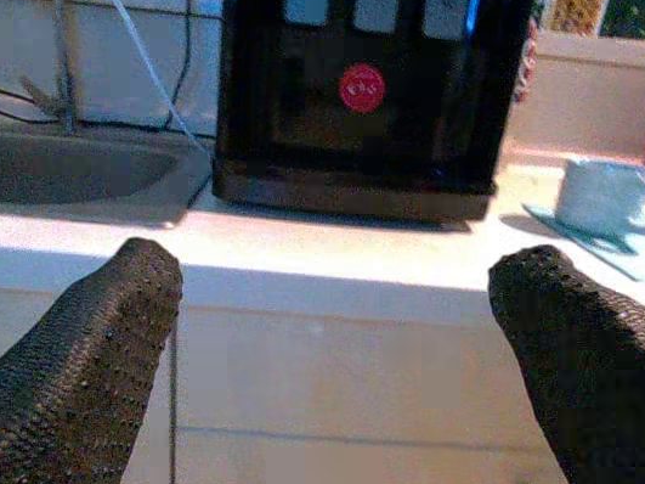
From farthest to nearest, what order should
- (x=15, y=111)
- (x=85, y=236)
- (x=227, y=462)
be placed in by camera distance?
(x=15, y=111) → (x=227, y=462) → (x=85, y=236)

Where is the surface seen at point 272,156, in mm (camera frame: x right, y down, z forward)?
(-50, -86, 486)

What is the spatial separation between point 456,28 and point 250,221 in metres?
0.269

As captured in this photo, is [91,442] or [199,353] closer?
[91,442]

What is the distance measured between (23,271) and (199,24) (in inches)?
21.68

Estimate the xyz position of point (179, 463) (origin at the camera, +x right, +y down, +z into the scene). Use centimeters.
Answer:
(-12.7, 19.6, 43.2)

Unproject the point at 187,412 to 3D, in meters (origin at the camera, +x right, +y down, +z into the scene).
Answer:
(-0.114, 0.144, 0.410)

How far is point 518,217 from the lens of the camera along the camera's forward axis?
575mm

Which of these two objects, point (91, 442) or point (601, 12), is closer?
point (91, 442)

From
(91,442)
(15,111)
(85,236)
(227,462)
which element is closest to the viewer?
(91,442)

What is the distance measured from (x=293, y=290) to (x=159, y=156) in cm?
43.2

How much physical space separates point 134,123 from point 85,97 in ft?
0.290

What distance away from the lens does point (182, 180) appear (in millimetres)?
555

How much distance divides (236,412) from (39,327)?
14.56 inches

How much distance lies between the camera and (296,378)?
0.402m

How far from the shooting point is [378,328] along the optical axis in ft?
1.272

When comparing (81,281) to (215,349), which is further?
(215,349)

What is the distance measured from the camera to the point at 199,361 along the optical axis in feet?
1.285

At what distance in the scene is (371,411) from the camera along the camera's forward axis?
16.44 inches

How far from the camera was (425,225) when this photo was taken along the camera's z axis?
19.77 inches

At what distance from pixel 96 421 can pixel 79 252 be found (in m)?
0.319

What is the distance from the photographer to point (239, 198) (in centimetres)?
47.8

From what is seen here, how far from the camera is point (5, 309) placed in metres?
0.362
